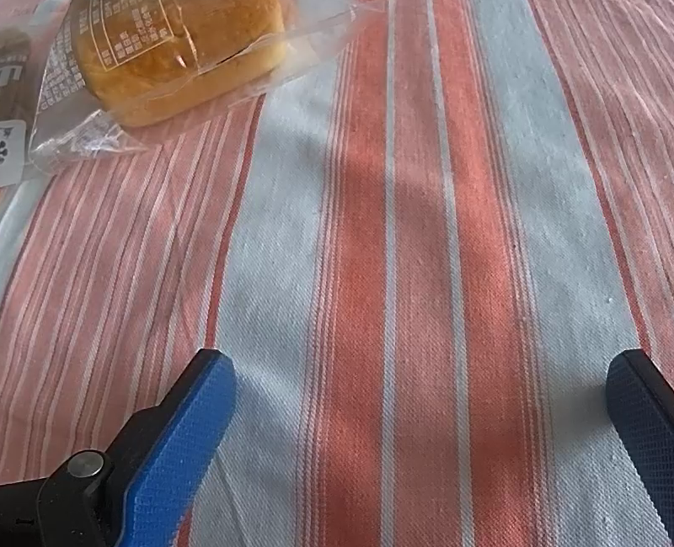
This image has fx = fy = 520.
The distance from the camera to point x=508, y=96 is 17 cm.
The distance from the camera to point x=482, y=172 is 16 cm.
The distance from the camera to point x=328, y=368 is 13 cm.
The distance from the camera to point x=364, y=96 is 18 cm.
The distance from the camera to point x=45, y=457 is 13 cm.
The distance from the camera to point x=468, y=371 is 12 cm.
